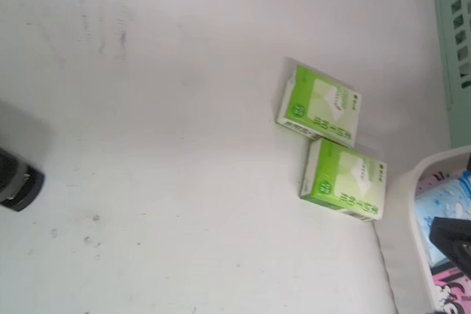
### gripper aperture needed for the green pack at (343,185) (cm)? Just the number.
5.4

### If you measured the green pack at (343,185) with a tape, what would you get along its longest side (cm)? Just the number.
7.8

